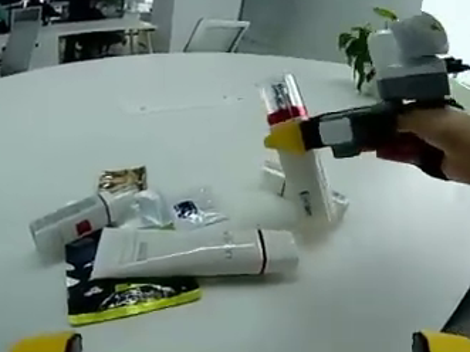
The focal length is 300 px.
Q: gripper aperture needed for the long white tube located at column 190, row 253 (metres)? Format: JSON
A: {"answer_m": 0.045}
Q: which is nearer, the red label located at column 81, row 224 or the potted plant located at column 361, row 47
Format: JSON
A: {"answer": "red label"}
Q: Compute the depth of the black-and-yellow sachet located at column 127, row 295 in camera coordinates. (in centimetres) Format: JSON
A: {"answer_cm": 23.6}
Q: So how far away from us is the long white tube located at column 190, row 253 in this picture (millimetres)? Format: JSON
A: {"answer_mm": 259}
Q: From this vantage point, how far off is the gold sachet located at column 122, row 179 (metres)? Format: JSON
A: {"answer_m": 0.364}
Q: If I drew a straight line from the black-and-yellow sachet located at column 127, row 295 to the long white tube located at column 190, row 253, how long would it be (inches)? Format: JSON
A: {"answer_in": 2.7}
